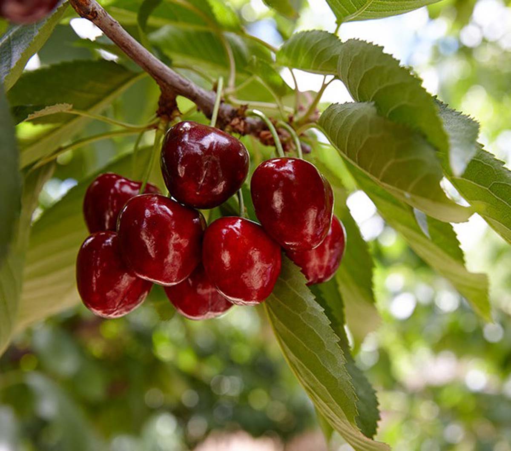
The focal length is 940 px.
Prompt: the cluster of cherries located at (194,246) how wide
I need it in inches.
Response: around 2.8 in

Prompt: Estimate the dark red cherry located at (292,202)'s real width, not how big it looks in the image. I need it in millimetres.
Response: around 27 mm

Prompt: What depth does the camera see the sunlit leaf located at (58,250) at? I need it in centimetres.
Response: around 35.5 cm

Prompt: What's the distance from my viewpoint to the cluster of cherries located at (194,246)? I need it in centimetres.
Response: around 26.4 cm

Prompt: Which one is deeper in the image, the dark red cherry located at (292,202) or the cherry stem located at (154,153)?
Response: the cherry stem

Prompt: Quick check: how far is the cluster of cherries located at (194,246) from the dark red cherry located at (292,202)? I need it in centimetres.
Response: around 3.1 cm

